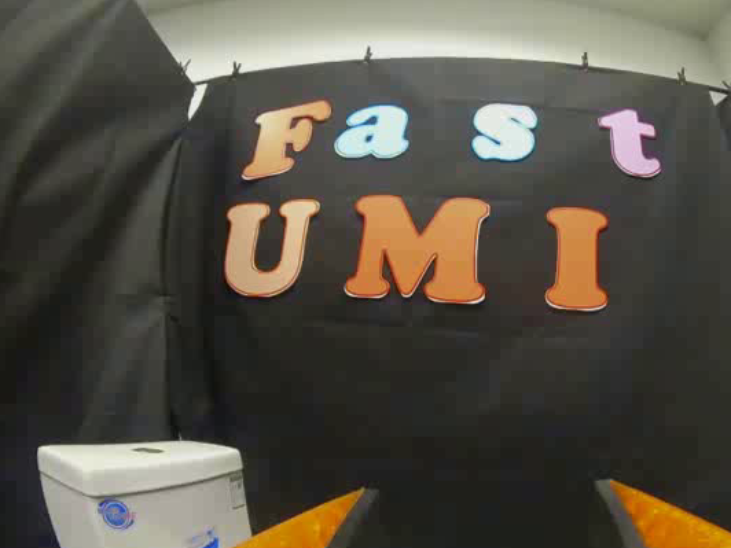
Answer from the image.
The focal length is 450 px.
proximity winner the spot at pixel (x=283, y=231) vs the spot at pixel (x=657, y=401)	the spot at pixel (x=657, y=401)
estimated 3D distance, the spot at pixel (x=526, y=216) to the spot at pixel (x=232, y=323)	955mm
white rectangular cistern position in the image	(x=142, y=500)
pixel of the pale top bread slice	not in this picture
